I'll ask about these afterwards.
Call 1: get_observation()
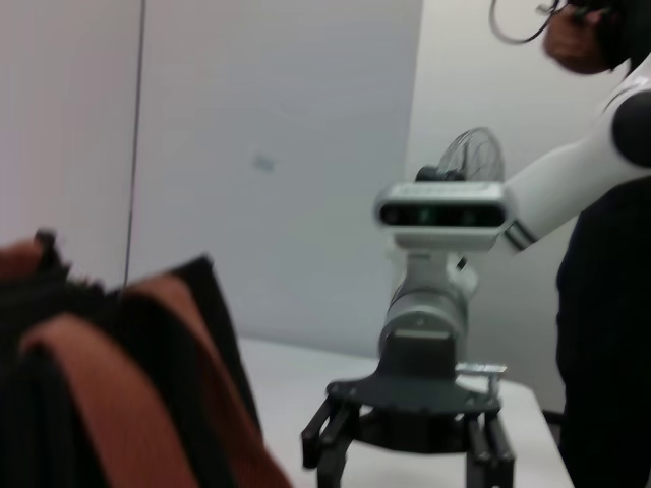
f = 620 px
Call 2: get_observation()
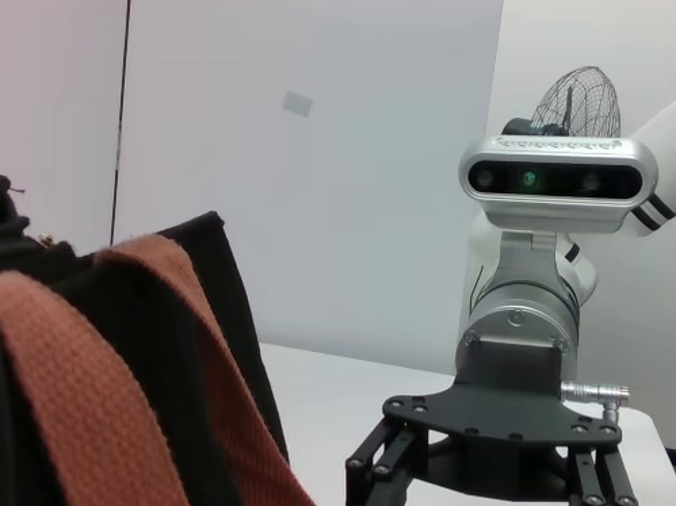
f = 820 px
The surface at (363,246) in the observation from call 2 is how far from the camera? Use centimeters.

About 90 centimetres

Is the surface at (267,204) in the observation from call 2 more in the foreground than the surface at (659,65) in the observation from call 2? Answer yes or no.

Yes

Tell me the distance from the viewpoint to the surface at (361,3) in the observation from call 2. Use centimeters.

About 86 centimetres

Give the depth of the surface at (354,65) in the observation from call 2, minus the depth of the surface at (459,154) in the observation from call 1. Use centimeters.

-154 centimetres

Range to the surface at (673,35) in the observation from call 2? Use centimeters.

About 229 centimetres

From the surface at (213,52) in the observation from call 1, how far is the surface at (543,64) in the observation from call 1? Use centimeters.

About 179 centimetres

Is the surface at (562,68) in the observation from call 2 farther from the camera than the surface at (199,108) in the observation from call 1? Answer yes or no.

Yes

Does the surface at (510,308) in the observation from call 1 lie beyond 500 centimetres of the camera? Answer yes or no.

No

